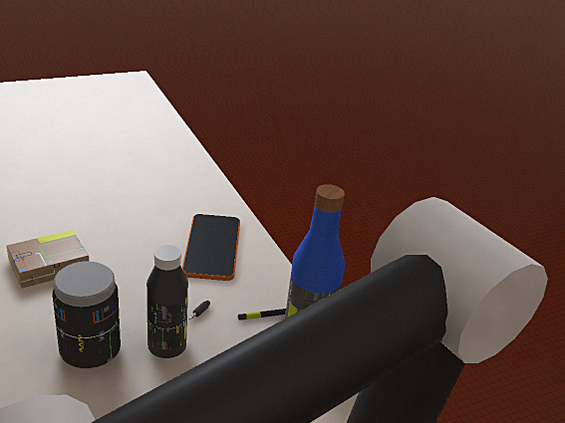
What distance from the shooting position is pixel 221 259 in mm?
971

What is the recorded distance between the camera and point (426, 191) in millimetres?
2758

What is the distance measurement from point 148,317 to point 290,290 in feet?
0.555

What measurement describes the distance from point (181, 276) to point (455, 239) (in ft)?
1.498

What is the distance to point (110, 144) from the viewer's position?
124.2 cm

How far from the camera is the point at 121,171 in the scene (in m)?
1.165

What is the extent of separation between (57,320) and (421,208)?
0.513m

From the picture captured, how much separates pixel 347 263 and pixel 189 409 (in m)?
2.023

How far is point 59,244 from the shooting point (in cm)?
93.2

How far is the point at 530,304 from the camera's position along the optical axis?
1.216ft

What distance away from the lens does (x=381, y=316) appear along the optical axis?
0.332m

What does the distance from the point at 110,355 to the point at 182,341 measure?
0.284 feet

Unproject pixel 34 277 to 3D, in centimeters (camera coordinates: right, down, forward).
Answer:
(-33.0, 8.7, 88.8)

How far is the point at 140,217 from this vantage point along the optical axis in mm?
1054

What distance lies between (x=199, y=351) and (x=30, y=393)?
0.655 ft

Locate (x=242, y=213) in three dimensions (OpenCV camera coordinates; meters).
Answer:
(-0.065, 0.003, 1.093)

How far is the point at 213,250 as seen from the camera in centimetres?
98.7

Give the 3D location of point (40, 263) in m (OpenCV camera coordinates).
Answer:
(-0.324, 0.069, 0.893)
